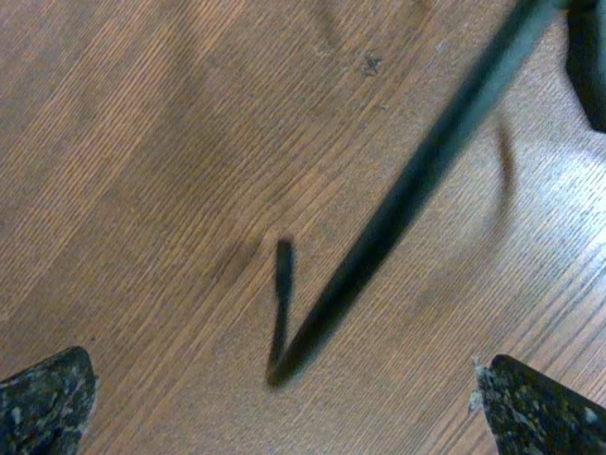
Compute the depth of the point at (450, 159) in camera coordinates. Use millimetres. 231 mm or so.
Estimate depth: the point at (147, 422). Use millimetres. 235 mm from the camera.
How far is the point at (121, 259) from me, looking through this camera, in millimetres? 235 mm, roughly.
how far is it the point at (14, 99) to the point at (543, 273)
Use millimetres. Roughly 321 mm.
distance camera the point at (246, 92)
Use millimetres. Estimated at 234 mm.
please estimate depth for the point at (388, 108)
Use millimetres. Estimated at 232 mm.
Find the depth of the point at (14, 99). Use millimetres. About 236 mm from the camera.
